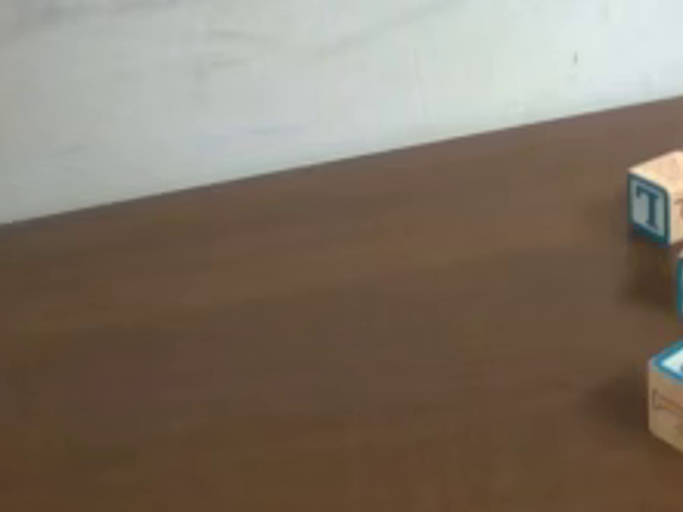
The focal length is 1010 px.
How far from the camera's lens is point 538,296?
0.46 m

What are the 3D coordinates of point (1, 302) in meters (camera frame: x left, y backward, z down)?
(0.186, -0.546, 0.026)

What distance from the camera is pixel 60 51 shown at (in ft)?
1.97

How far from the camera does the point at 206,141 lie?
632mm

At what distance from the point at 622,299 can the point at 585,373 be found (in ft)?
0.18

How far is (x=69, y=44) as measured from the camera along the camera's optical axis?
0.60 meters

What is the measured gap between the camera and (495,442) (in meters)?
0.37

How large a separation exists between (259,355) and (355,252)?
0.09m

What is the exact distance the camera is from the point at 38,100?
61.2cm

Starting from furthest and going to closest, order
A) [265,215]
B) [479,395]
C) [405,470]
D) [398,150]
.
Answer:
1. [398,150]
2. [265,215]
3. [479,395]
4. [405,470]

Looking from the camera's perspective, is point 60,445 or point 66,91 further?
point 66,91

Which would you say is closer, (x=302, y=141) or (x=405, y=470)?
(x=405, y=470)

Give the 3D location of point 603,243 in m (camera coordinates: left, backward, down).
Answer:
(-0.125, -0.487, -0.006)

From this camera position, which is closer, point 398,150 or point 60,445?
point 60,445

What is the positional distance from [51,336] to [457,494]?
0.796 feet

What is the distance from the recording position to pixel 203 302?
506 millimetres

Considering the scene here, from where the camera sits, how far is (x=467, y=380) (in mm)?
410

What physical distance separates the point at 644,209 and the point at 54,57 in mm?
350

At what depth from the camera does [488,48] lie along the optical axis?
61.2cm

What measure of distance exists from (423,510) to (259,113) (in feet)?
1.10

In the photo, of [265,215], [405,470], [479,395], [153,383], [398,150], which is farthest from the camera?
[398,150]

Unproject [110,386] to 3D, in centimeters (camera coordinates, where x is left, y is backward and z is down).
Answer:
(10.5, -45.2, 5.9)

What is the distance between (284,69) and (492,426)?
0.30 metres
